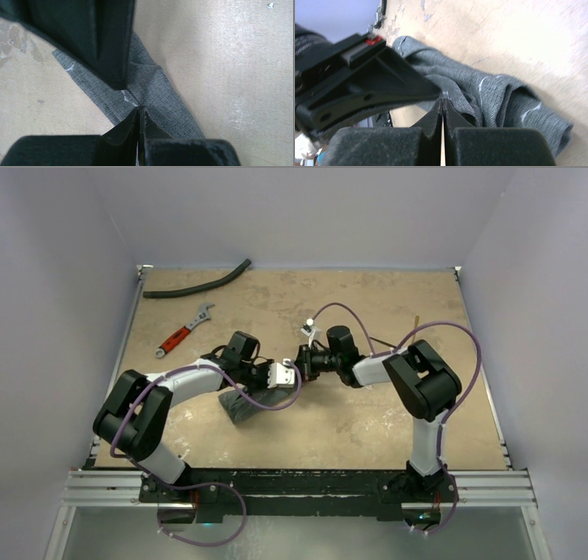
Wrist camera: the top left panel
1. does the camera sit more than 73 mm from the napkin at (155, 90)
Yes
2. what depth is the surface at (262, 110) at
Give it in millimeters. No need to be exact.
154 mm
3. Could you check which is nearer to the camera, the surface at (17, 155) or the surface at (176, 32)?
The surface at (17, 155)
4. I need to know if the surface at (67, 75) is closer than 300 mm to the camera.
Yes
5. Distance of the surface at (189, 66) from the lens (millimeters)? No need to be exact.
163 mm
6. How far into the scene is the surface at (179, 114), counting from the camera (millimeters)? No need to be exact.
148 mm
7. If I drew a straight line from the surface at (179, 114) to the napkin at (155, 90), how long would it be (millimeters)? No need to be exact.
34 mm
